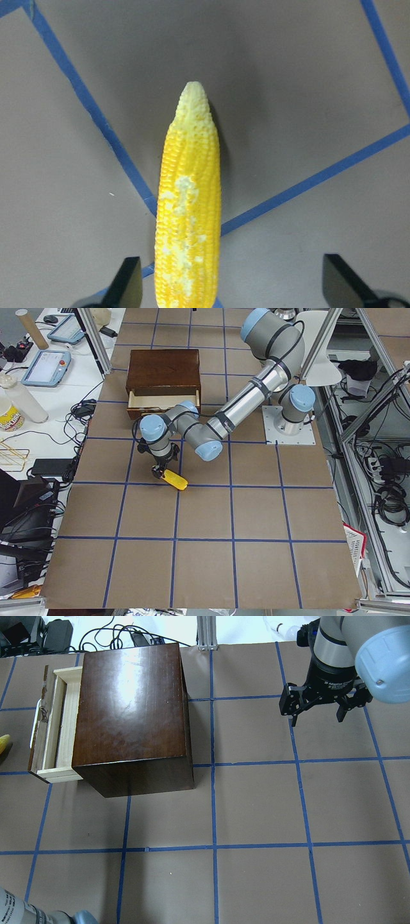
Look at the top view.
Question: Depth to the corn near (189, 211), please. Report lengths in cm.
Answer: 21.4 centimetres.

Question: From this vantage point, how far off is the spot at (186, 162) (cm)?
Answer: Looks like 21.2 centimetres.

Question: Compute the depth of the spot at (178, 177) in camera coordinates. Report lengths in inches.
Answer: 8.4 inches.

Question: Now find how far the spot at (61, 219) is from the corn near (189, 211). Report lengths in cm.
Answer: Roughly 11.9 centimetres in a straight line.

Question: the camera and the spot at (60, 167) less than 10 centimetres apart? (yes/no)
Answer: no

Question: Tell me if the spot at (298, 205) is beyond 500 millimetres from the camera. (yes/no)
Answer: no

